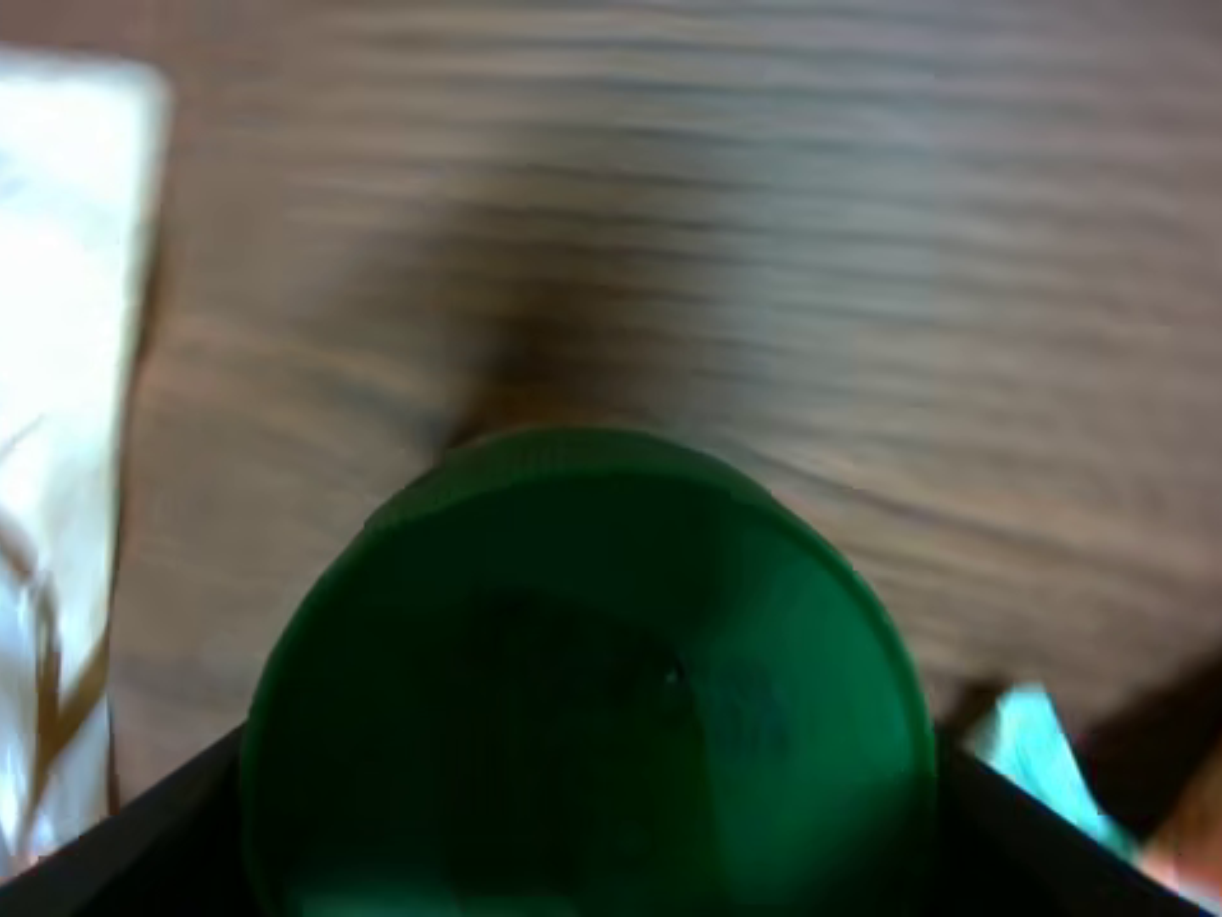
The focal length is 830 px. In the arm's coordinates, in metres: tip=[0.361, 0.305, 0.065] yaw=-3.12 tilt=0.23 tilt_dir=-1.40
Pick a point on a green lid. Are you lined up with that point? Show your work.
Green lid: at (589, 722)
Going straight down, the gripper lands at: (599, 758)
Offset right in the picture ≈ -0.001 m
Offset up in the picture ≈ 0.017 m
Picture right, in the arm's axes = (cos(yaw), sin(yaw)) = (cos(-3.12), sin(-3.12)) = (-1.000, -0.022)
Picture up, in the arm's axes = (-sin(yaw), cos(yaw)) = (0.022, -1.000)
Move = offset right × picture right + offset up × picture up = -0.001 × (-1.000, -0.022) + 0.017 × (0.022, -1.000) = (0.001, -0.017) m
New position = tip + move = (0.361, 0.305) + (0.001, -0.017) = (0.362, 0.288) m
Length of the move = √(0.001² + (-0.017)²) = 0.017 m
Lined up (within 0.02 m)? 0.017 < 0.02, so yes
